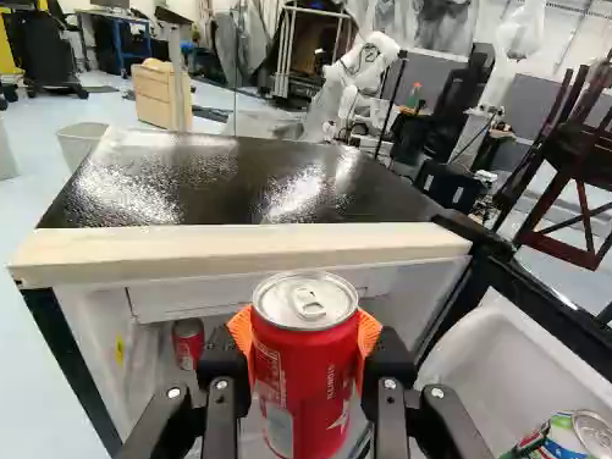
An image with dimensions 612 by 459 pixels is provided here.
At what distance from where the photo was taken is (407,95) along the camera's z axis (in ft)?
10.641

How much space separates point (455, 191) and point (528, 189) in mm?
2015

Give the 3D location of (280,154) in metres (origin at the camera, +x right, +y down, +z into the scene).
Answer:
(-0.046, -0.130, 0.536)

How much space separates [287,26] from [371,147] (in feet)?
11.989

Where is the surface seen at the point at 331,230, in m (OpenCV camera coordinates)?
(0.028, 0.002, 0.320)

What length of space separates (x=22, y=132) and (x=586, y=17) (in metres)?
9.181

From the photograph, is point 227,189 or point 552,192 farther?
point 552,192

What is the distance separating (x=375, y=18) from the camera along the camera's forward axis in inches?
127.02

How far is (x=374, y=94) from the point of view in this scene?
8.660ft

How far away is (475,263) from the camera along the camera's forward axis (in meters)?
0.346

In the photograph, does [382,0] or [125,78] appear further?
[125,78]

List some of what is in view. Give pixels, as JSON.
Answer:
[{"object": "upright red can", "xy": [303, 387]}]

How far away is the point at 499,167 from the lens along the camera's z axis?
290.7 cm

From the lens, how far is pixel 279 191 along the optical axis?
39.2 cm

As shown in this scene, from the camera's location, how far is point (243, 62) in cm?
773.0

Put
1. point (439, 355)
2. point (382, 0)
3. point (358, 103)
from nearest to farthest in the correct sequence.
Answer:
1. point (439, 355)
2. point (358, 103)
3. point (382, 0)

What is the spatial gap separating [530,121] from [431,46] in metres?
1.525

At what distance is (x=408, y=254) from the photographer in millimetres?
318
